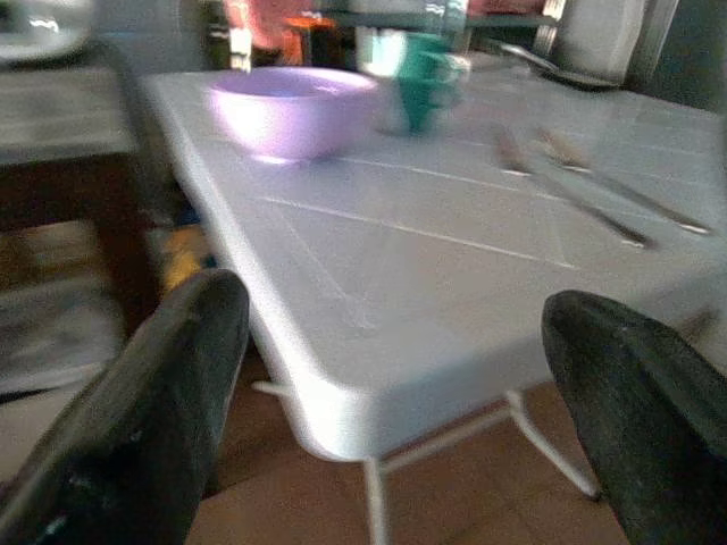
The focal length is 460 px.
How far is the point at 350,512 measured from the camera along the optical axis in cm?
85.2

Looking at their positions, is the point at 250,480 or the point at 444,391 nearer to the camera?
the point at 444,391

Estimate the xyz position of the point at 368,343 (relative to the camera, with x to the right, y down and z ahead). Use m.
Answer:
(0.001, 0.032, 0.205)

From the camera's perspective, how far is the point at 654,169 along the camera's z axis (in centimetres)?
43.9

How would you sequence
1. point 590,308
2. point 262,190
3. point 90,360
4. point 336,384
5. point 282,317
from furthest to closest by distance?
point 90,360 → point 262,190 → point 282,317 → point 336,384 → point 590,308

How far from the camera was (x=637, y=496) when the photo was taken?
0.070 meters

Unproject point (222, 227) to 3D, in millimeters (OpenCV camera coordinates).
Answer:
(-100, -30, 319)

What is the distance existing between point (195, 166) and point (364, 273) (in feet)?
0.750

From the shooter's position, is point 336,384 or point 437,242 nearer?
point 336,384

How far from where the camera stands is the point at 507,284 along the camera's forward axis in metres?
0.254

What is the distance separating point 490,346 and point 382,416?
0.060 m

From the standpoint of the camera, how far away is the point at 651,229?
0.323m

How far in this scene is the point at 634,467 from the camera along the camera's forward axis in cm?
7.0

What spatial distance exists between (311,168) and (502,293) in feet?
0.660

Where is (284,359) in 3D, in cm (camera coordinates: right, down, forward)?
(-3.9, 4.1, 21.8)

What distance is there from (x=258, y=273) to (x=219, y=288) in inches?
6.76

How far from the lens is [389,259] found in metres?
0.268

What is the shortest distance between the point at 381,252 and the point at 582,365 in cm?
19.4

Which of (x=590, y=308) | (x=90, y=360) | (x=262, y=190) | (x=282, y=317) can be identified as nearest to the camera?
(x=590, y=308)

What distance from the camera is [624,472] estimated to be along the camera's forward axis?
0.073 meters

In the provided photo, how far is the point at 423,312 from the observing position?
227 millimetres

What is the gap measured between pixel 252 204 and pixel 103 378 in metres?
0.267

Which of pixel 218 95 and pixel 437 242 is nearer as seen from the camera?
pixel 437 242
